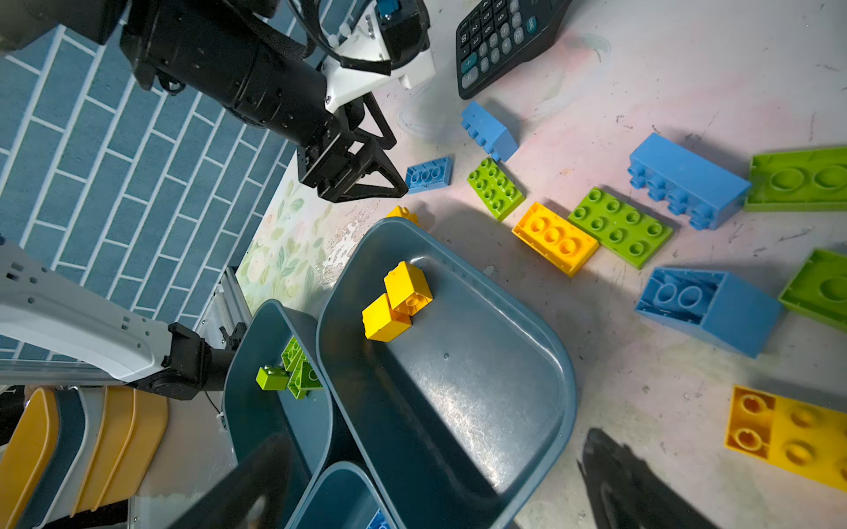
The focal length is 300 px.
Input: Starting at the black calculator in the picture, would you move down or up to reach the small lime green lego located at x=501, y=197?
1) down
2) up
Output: 1
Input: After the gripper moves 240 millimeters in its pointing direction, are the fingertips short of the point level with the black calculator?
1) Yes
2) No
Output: 1
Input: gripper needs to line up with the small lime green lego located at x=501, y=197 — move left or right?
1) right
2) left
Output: 1
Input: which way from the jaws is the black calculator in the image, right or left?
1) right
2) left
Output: 1
